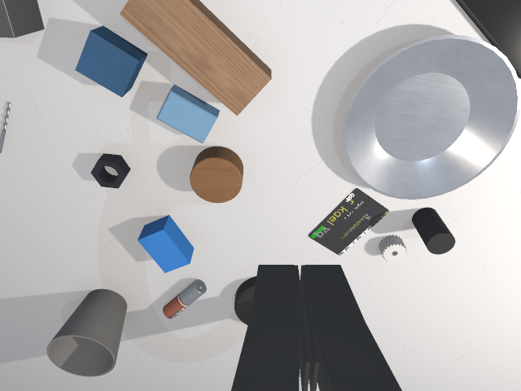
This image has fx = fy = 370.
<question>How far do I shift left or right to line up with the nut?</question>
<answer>180 millimeters left</answer>
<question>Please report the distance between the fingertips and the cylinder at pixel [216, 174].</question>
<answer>286 millimeters</answer>
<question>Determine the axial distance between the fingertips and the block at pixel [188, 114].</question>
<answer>266 millimeters</answer>
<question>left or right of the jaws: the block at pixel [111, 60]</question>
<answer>Left</answer>
